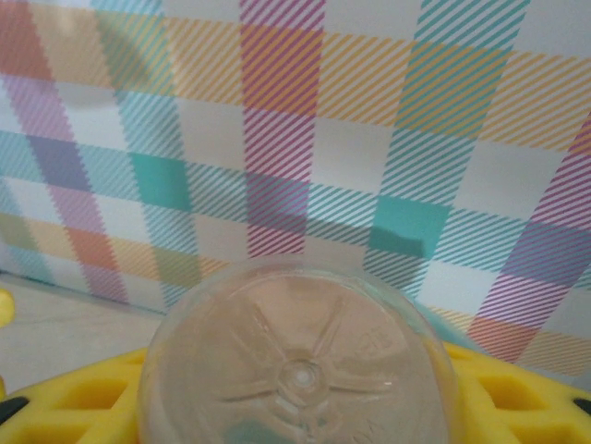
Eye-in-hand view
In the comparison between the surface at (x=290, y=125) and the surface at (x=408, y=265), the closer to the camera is the surface at (x=290, y=125).
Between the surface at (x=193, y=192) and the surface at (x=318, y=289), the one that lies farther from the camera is the surface at (x=193, y=192).
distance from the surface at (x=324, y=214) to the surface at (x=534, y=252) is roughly 26.3 centimetres
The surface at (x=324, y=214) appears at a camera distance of 48.9 centimetres.
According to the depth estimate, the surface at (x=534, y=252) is 44.3 centimetres from the camera.
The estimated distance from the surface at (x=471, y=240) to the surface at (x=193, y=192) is 38.1 centimetres.
